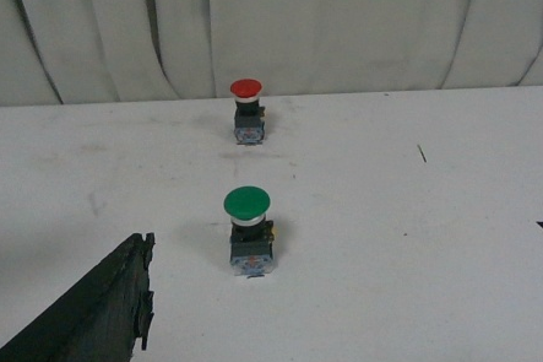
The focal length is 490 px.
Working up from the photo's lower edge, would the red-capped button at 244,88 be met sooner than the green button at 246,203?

No

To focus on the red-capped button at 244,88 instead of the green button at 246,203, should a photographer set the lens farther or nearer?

Farther

